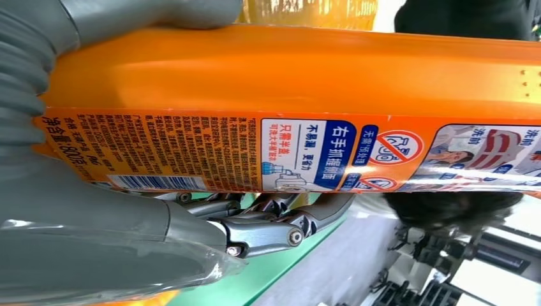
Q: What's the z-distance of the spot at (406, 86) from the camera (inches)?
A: The camera is 3.5 inches from the spot at (406, 86).
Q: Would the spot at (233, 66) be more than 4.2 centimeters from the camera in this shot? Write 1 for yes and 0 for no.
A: 1
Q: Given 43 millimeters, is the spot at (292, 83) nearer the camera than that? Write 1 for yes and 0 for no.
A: 0
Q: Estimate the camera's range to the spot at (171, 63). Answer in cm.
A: 8.4 centimeters from the camera.
